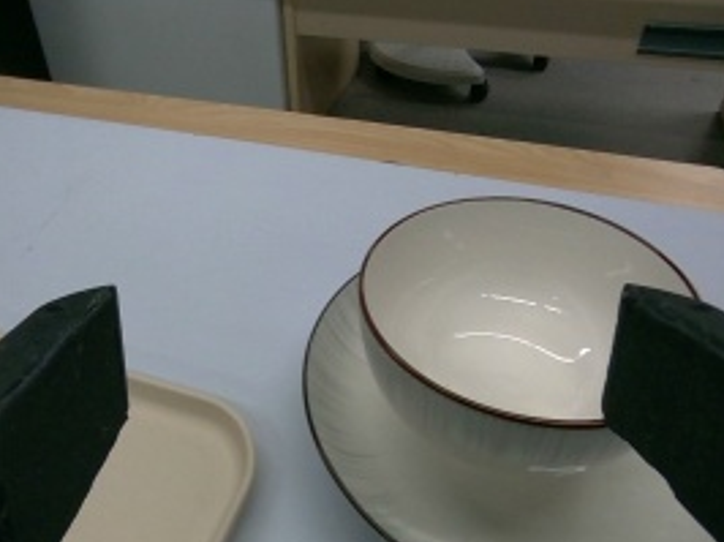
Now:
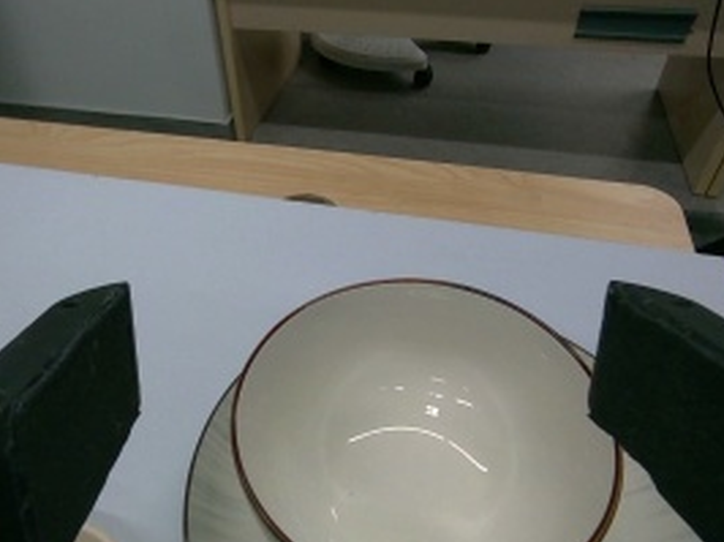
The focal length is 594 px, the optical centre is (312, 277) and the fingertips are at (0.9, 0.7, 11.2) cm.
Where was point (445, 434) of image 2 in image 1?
[534, 340]
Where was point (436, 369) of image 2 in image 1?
[530, 279]
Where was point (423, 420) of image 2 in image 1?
[515, 326]
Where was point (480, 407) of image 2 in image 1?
[569, 314]
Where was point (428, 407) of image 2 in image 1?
[521, 313]
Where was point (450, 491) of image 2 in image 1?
[539, 385]
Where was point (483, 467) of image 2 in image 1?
[568, 359]
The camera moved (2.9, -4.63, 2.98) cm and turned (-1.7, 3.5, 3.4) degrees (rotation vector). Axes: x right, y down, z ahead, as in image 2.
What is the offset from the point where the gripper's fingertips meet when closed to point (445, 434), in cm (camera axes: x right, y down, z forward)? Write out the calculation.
Match in image 1: (534, 340)
Lens distortion: small
With the camera's turn undone = (534, 340) rotated by (1.7, -3.5, -3.4) degrees = (496, 309)
Parallax in y = 309 - 434 = -125 px
Pixels from centre = 309 - 277 = 32 px
Depth = (focal length * move down - pixels from centre * move ahead) / parallax = (594 * (-4.63) - 32 * 2.98) / (-125) = (-2750.22 - 95.36) / (-125) = -2845.58 / (-125) = 22.8 cm
Right of the camera = (x - centre x) * depth / focal length = (445 - 312) * 22.8 / 594 = 5.1 cm
Down from the camera = (y - centre y) * depth / focal length = (434 - 277) * 22.8 / 594 = 6.0 cm
Offset = (right, down, depth) - fingertips = (5.1, 6.0, 22.8) - (0.9, 0.7, 11.2) = (4.2, 5.3, 11.6) cm
If I closed now, would that point be between the fingertips? no
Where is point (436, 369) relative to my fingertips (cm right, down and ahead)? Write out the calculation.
Match in image 1: (530, 279)
Lens distortion: small
With the camera's turn undone = (530, 279) rotated by (1.7, -3.5, -3.4) degrees = (489, 250)
Parallax in y = 250 - 369 = -119 px
Pixels from centre = 250 - 277 = -27 px
Depth = (focal length * move down - pixels from centre * move ahead) / parallax = (594 * (-4.63) - (-27) * 2.98) / (-119) = (-2750.22 - (-80.46)) / (-119) = -2669.76 / (-119) = 22.4 cm
Right of the camera = (x - centre x) * depth / focal length = (436 - 312) * 22.4 / 594 = 4.7 cm
Down from the camera = (y - centre y) * depth / focal length = (369 - 277) * 22.4 / 594 = 3.5 cm
Offset = (right, down, depth) - fingertips = (4.7, 3.5, 22.4) - (0.9, 0.7, 11.2) = (3.8, 2.8, 11.2) cm
If I closed now, would that point be between the fingertips? no
